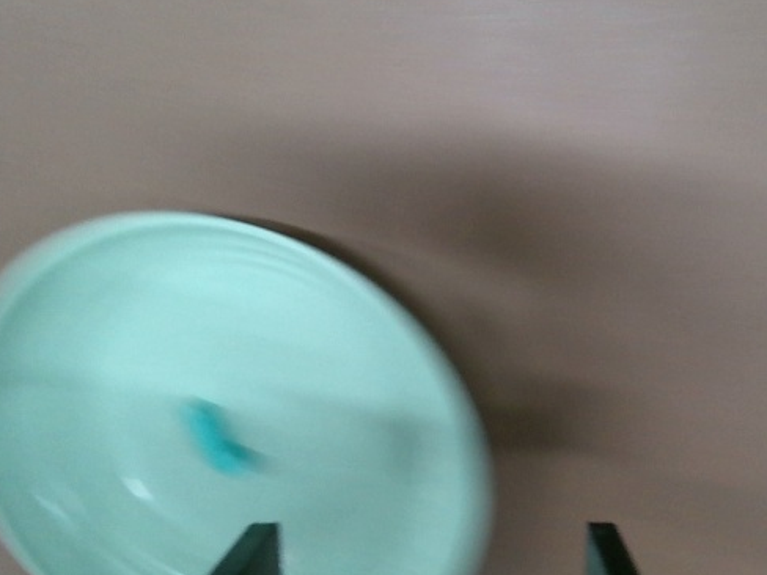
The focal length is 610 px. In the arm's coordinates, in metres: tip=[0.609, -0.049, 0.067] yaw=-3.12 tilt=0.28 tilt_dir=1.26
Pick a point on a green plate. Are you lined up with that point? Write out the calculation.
Green plate: at (357, 385)
Spot straight below the gripper: (458, 429)
Error right in the image ≈ -0.039 m
Error up in the image ≈ 0.010 m
Image right, in the arm's axes = (cos(yaw), sin(yaw)) = (cos(-3.12), sin(-3.12)) = (-1.000, -0.022)
Image up, in the arm's axes = (-sin(yaw), cos(yaw)) = (0.022, -1.000)
Move = error right · image right + error up · image up = -0.039 · (-1.000, -0.022) + 0.010 · (0.022, -1.000) = (0.039, -0.009) m
Goal = tip + move = (0.609, -0.049) + (0.039, -0.009) = (0.648, -0.058) m
Length of the move = √(0.039² + (-0.009)²) = 0.040 m
Lined up (within 0.02 m)? 0.040 ≥ 0.02, so no
